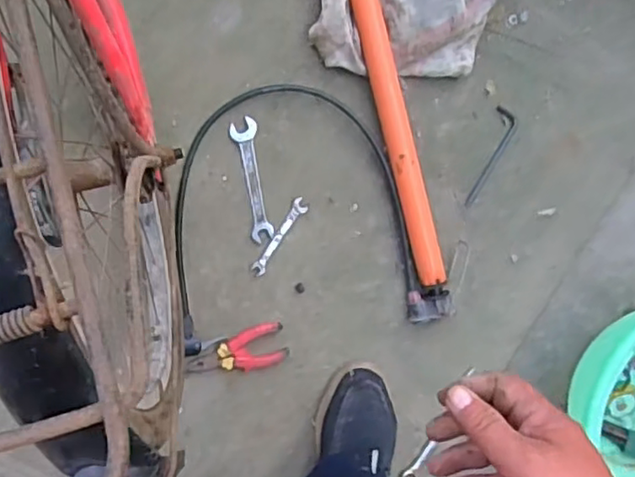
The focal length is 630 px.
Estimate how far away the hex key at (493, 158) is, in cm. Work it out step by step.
Opposite edges: (502, 106), (468, 207)
Actual size across the view ≈ 14.2 cm
Size in pixels = √((502 − 468)² + (207 − 106)²) = 107 px
Depth = focal length × actual size ÷ size in pixels = 630 × 14.2 ÷ 107 = 83.6 cm
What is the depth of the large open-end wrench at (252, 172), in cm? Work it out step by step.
Opposite edges: (243, 117), (263, 239)
Actual size across the view ≈ 15.7 cm
Size in pixels = √((263 − 243)² + (239 − 117)²) = 124 px
Depth = focal length × actual size ÷ size in pixels = 630 × 15.7 ÷ 124 = 79.8 cm
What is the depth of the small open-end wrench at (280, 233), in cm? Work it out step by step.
Opposite edges: (303, 200), (255, 276)
Actual size across the view ≈ 11.6 cm
Size in pixels = √((303 − 255)² + (276 − 200)²) = 90 px
Depth = focal length × actual size ÷ size in pixels = 630 × 11.6 ÷ 90 = 81.2 cm
